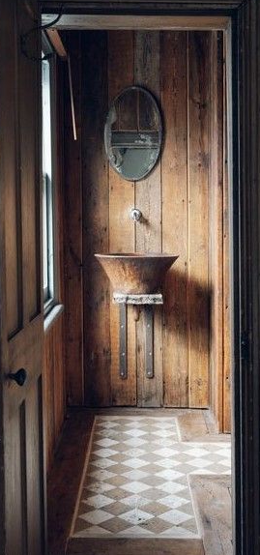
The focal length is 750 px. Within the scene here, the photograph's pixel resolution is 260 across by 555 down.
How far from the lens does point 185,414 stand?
513 centimetres

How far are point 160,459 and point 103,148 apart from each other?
2.20 m

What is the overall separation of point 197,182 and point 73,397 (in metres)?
1.73

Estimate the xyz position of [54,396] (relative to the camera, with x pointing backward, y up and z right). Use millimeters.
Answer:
(-4398, -701, -443)

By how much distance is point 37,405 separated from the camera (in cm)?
246

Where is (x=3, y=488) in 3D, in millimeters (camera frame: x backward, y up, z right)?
(-1853, -524, -314)

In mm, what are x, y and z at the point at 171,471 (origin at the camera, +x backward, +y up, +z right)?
(-3891, -1007, 216)

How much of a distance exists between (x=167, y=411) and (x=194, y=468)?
4.26 feet

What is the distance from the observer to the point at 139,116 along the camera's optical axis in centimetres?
515

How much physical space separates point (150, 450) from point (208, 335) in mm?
1194

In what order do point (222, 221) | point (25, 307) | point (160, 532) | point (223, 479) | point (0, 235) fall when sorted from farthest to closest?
point (222, 221), point (223, 479), point (160, 532), point (25, 307), point (0, 235)

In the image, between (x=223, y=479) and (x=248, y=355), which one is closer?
(x=248, y=355)

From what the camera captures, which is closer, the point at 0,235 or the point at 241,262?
the point at 0,235

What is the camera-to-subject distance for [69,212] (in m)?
5.21

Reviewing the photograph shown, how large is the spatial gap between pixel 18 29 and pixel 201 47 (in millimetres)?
3197

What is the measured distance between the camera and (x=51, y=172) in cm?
458

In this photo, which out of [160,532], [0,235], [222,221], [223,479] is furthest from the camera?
[222,221]

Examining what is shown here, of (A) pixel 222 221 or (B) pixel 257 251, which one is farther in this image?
(A) pixel 222 221

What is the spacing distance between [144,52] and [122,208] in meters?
1.07

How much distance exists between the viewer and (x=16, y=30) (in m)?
2.11

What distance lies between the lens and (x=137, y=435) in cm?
459

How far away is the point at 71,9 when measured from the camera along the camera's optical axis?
8.29ft

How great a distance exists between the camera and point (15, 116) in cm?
210
